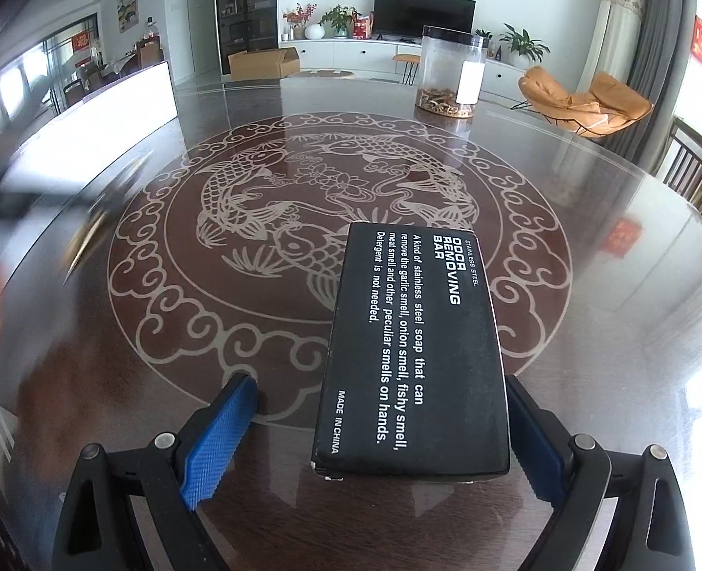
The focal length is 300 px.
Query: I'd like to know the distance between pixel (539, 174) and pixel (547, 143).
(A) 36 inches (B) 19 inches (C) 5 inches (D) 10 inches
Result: C
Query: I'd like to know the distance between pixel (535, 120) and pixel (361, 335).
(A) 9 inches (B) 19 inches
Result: B
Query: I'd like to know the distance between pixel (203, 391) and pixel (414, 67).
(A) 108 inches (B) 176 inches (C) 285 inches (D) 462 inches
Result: A
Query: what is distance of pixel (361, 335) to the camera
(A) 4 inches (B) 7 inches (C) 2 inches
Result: A
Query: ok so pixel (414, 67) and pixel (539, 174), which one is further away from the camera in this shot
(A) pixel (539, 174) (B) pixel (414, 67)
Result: B
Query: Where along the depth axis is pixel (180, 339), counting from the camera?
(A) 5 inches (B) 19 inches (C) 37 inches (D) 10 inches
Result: A
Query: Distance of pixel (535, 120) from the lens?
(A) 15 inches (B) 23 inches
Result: A
